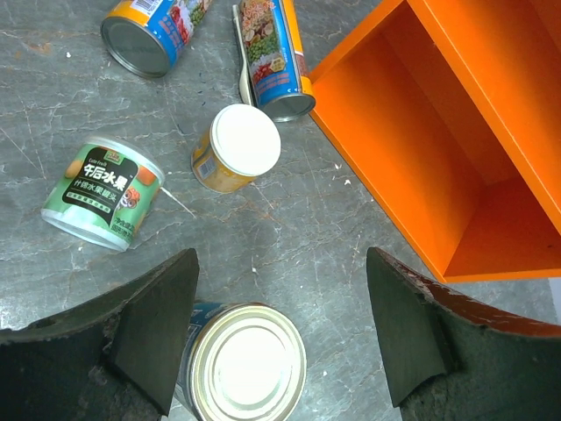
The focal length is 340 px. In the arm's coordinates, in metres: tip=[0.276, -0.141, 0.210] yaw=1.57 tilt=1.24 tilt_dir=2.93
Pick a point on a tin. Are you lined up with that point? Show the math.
Tin: pixel (102, 197)
Spot straight below the gripper: (174, 287)
Gap right in the picture ≈ -0.070 m
Gap up in the picture ≈ 0.055 m
Picture right, in the arm's axes = (cos(yaw), sin(yaw)) = (cos(1.57), sin(1.57)) = (0.001, 1.000)
Picture up, in the arm's axes = (-sin(yaw), cos(yaw)) = (-1.000, 0.001)
Move = gap right × picture right + gap up × picture up = -0.070 × (0.001, 1.000) + 0.055 × (-1.000, 0.001) = (-0.055, -0.070) m
Goal = tip + move = (0.276, -0.141) + (-0.055, -0.070) = (0.221, -0.211) m
Length of the move = √((-0.055)² + (-0.070)²) = 0.089 m
Lined up (within 0.02 m)? 0.089 ≥ 0.02, so no
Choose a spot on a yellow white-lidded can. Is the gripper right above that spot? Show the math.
Yellow white-lidded can: pixel (238, 149)
Spot straight below the gripper: (174, 287)
Gap right in the picture ≈ 0.028 m
Gap up in the picture ≈ 0.112 m
Picture right, in the arm's axes = (cos(yaw), sin(yaw)) = (cos(1.57), sin(1.57)) = (0.001, 1.000)
Picture up, in the arm's axes = (-sin(yaw), cos(yaw)) = (-1.000, 0.001)
Move = gap right × picture right + gap up × picture up = 0.028 × (0.001, 1.000) + 0.112 × (-1.000, 0.001) = (-0.112, 0.028) m
Goal = tip + move = (0.276, -0.141) + (-0.112, 0.028) = (0.164, -0.113) m
Length of the move = √((-0.112)² + 0.028²) = 0.115 m
Lined up (within 0.02 m)? 0.115 ≥ 0.02, so no
